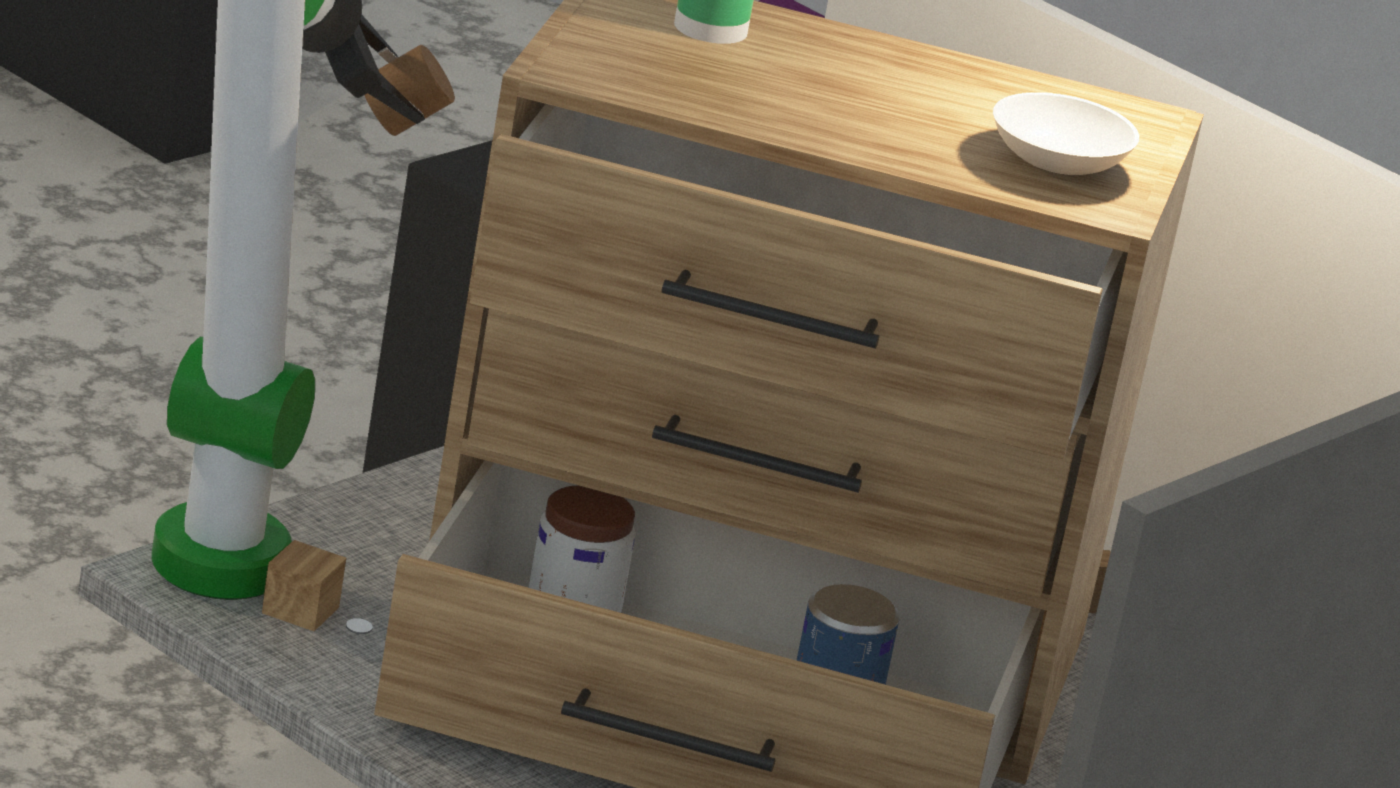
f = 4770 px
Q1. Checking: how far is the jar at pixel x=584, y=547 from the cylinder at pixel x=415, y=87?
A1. 0.45 meters.

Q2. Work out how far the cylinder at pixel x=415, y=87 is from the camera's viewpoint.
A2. 4.02 meters.

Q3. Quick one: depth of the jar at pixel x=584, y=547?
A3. 3.84 meters.

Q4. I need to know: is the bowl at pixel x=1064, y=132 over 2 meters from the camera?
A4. Yes.

